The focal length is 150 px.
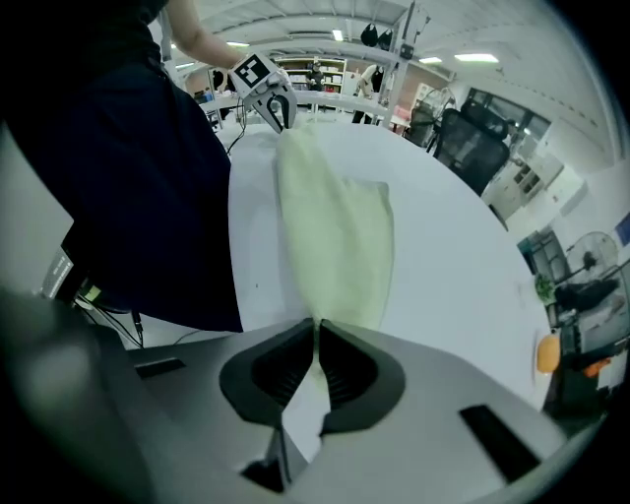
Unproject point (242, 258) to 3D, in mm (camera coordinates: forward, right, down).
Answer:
(177, -95, 12)

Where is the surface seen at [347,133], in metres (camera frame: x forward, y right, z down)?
(0.422, 0.104, -0.392)

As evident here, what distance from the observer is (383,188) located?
264 mm

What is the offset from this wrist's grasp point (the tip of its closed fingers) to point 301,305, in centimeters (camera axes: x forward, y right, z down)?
(4.5, -0.9, 0.7)

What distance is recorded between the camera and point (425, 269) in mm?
183

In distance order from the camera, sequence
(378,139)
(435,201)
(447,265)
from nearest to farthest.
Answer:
1. (447,265)
2. (435,201)
3. (378,139)

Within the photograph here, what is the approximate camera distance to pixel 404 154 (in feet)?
1.25

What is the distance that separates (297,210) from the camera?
184 mm

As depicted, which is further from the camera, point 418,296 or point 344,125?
point 344,125

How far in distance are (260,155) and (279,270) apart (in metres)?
0.31

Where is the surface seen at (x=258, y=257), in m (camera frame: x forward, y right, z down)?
(0.179, -0.074, 0.011)

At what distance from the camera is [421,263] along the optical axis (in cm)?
18.7

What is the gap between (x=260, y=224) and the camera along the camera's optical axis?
206 millimetres

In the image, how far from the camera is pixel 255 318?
14.3 centimetres

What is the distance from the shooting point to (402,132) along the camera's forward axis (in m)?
2.28

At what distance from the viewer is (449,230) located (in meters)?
0.23

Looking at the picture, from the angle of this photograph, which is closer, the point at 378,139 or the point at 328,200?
the point at 328,200

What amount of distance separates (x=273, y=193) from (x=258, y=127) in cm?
182.8

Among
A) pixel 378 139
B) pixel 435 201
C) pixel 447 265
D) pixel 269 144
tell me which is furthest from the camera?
pixel 378 139

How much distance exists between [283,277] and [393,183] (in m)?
0.29

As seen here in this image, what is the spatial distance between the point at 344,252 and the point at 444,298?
158mm

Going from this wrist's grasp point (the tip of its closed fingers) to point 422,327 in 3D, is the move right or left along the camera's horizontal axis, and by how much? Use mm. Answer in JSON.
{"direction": "right", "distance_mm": 133}

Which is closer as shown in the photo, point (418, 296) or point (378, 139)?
point (418, 296)

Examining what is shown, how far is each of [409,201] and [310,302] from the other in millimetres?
260

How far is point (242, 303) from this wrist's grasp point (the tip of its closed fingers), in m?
0.09

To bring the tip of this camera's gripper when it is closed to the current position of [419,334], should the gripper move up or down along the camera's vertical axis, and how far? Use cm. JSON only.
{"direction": "down", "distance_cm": 4.7}

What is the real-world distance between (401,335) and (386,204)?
20.3 cm
